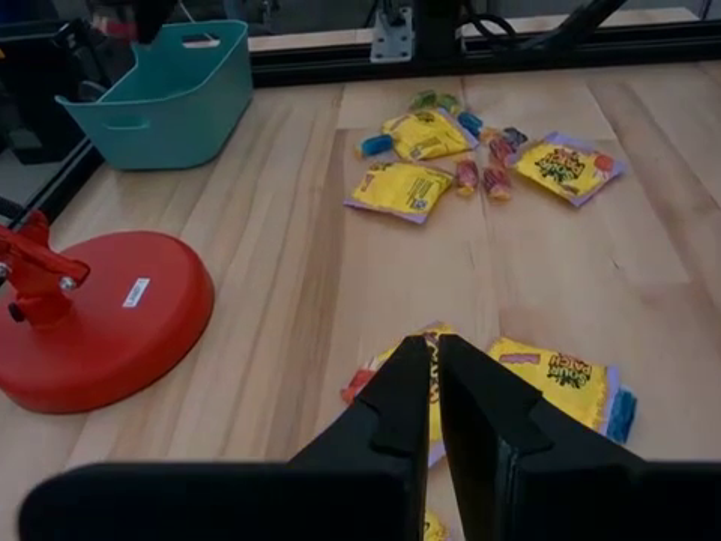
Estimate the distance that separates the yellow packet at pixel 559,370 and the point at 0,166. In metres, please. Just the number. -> 2.73
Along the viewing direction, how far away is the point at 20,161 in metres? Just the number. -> 2.29
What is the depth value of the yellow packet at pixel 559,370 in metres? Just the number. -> 0.27
